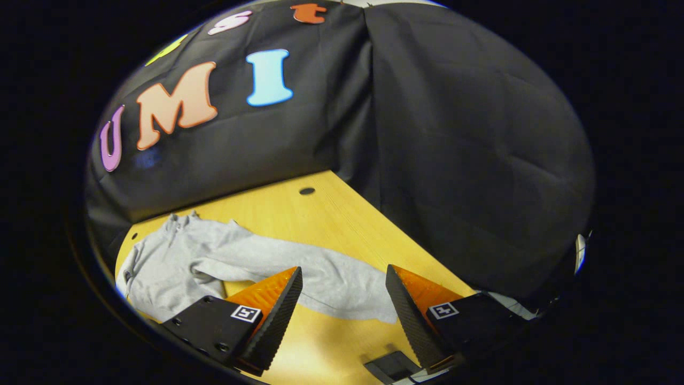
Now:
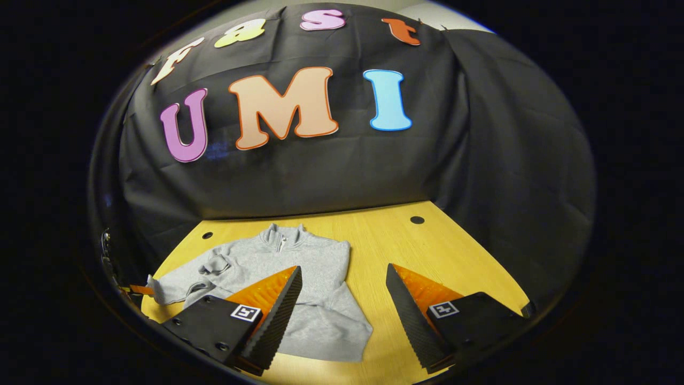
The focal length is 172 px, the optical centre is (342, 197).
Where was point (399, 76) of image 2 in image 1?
[285, 52]
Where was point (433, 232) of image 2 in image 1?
[321, 202]
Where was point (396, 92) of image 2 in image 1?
[278, 67]
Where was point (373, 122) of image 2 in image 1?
[250, 99]
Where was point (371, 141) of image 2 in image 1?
[251, 118]
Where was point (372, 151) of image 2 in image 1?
[250, 128]
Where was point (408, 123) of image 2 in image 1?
[288, 93]
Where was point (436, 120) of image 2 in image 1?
[324, 86]
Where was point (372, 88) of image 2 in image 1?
[252, 69]
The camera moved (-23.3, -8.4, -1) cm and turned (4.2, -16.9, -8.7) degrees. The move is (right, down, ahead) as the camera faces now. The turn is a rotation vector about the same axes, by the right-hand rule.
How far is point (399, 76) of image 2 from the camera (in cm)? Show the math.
Match in image 1: (285, 52)
Lens distortion: too large to triangulate
Depth by eye ≈ 50.8 cm
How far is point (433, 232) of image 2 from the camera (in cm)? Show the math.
Match in image 1: (321, 202)
Lens distortion: too large to triangulate
Depth by eye ≈ 50.8 cm
